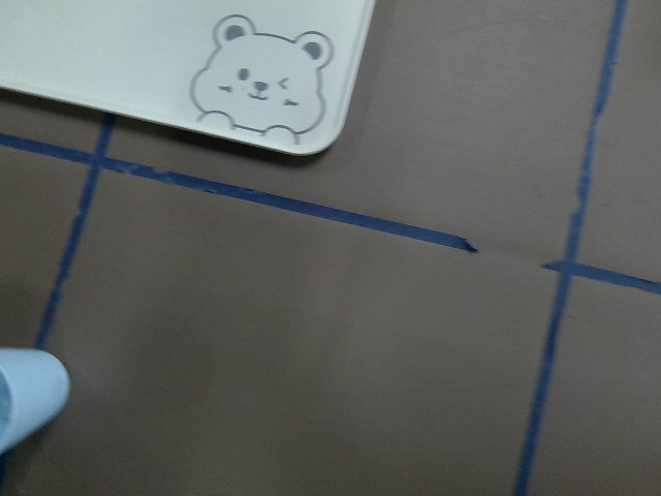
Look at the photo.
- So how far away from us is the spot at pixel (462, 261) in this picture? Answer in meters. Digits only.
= 0.38
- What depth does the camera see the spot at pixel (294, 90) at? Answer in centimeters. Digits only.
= 40
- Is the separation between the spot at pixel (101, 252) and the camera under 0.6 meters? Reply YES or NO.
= YES
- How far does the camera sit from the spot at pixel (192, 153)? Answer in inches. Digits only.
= 16
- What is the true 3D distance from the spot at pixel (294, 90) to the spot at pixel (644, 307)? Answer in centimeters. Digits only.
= 33
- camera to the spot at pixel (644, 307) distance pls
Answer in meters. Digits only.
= 0.38
